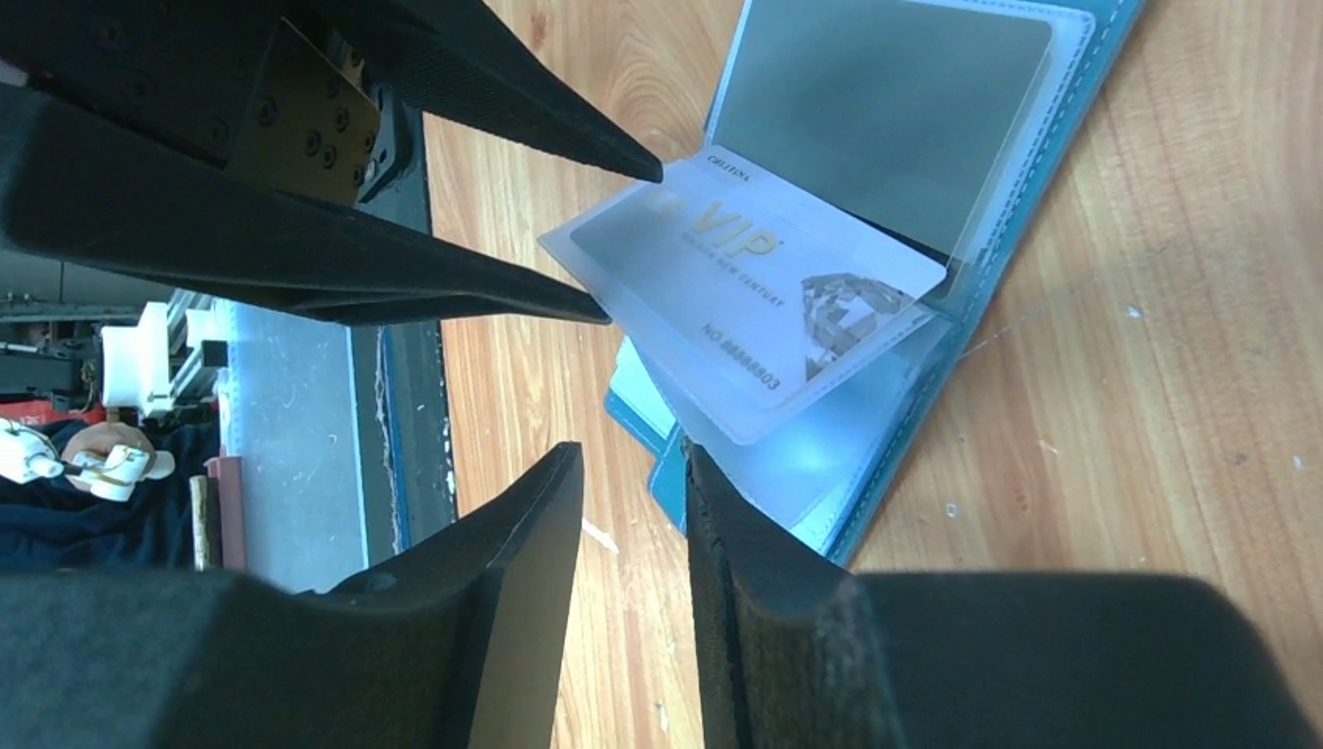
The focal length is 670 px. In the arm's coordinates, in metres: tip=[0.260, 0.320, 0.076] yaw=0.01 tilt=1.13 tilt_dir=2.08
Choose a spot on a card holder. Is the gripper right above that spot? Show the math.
Card holder: at (866, 105)
Spot straight below the gripper: (756, 449)
Gap right in the picture ≈ 0.033 m
Gap up in the picture ≈ 0.085 m
Picture right, in the arm's axes = (cos(yaw), sin(yaw)) = (cos(0.01), sin(0.01)) = (1.000, 0.010)
Picture up, in the arm's axes = (-sin(yaw), cos(yaw)) = (-0.010, 1.000)
Move = gap right × picture right + gap up × picture up = 0.033 × (1.000, 0.010) + 0.085 × (-0.010, 1.000) = (0.032, 0.085) m
New position = tip + move = (0.260, 0.320) + (0.032, 0.085) = (0.292, 0.405) m
Length of the move = √(0.032² + 0.085²) = 0.091 m
Lined up (within 0.02 m)? 0.091 ≥ 0.02, so no
